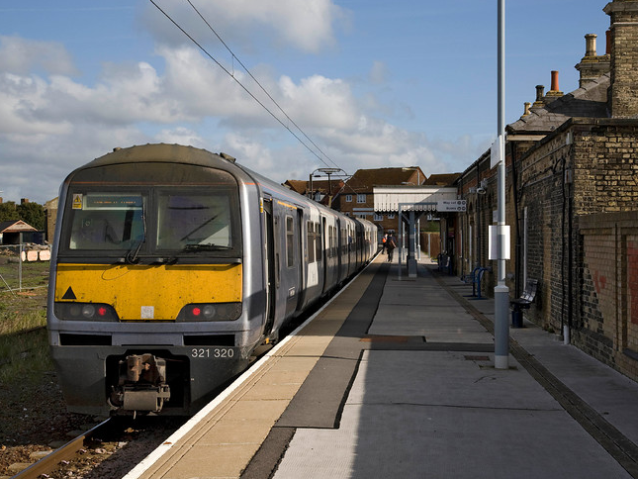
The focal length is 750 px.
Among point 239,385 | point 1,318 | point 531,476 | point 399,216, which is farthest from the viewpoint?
point 399,216

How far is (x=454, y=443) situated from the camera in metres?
6.36

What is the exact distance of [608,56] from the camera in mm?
20738

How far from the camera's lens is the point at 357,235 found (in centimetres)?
3217

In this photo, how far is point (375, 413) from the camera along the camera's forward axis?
7.43m

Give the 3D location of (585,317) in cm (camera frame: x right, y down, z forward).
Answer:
(416, 122, 1149)

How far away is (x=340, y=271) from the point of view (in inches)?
912

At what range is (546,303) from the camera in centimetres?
1410

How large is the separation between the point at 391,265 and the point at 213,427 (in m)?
38.7

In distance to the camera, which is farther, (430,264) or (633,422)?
(430,264)

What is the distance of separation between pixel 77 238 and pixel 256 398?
2.58 m

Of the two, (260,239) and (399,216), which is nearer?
(260,239)

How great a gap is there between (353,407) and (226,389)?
155cm

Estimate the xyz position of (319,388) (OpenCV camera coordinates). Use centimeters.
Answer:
(1, 170, 854)

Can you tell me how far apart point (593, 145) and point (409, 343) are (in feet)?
14.4

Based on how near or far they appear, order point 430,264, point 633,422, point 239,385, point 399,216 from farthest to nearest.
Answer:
point 430,264, point 399,216, point 239,385, point 633,422

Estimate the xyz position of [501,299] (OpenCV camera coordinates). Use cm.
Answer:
(249, 82, 1005)

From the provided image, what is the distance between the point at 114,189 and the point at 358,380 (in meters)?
3.63

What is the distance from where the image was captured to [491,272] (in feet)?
76.0

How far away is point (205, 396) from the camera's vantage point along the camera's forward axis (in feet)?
26.1

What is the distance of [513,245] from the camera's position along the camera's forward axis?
57.7 feet

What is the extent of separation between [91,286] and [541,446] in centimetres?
474

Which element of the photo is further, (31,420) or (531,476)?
(31,420)
